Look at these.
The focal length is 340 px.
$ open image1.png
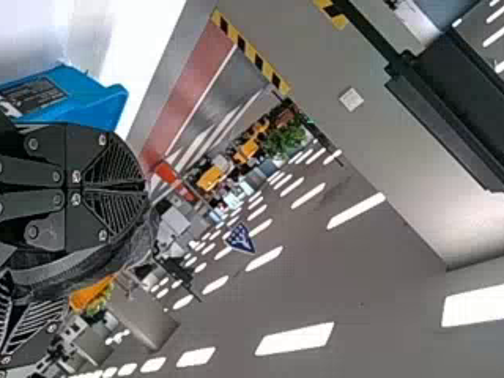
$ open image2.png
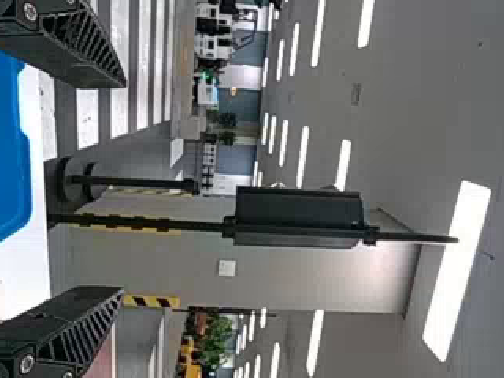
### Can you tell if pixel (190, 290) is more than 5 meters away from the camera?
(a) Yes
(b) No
(b)

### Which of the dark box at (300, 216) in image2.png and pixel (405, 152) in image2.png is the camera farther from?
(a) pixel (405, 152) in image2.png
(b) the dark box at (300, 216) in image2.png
(a)

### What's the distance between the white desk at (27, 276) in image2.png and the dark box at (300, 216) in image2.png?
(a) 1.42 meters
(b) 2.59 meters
(a)

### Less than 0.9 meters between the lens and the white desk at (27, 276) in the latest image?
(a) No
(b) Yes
(b)

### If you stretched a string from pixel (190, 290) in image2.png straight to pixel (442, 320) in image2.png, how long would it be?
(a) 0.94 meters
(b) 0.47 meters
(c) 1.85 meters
(c)

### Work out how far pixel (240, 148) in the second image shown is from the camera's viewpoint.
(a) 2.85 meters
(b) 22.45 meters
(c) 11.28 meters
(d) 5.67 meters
(c)

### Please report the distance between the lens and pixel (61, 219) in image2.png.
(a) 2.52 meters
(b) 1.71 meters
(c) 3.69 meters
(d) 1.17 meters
(b)

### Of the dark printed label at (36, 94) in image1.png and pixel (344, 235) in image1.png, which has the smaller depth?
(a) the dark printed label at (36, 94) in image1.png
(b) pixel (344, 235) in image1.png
(a)

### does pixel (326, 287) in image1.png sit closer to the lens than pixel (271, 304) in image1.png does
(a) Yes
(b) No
(a)

